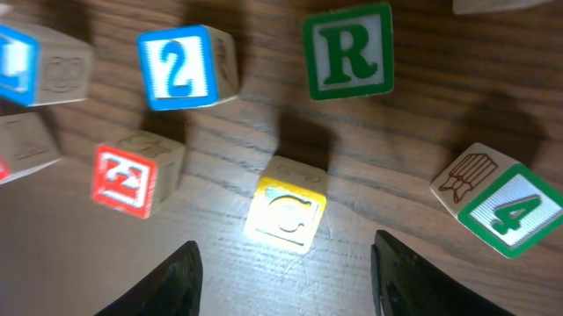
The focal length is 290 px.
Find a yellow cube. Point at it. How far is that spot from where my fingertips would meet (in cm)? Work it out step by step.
Where the fingertips would meet: pixel (278, 261), depth ~ 9.5 cm
Yellow cube: pixel (288, 204), depth ~ 11.9 cm
Forward = object depth - fingertip depth = 11.9 - 9.5 = 2.4 cm
Right of the fingertips ~ 0.4 cm
Down from the fingertips ~ -1.5 cm
Straight-line distance = sqrt(forward**2 + right**2 + down**2) = sqrt(2.4**2 + 0.4**2 + (-1.5)**2) = 2.9 cm
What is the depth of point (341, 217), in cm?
15.0
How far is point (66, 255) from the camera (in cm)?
19.0
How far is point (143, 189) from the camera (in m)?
0.129
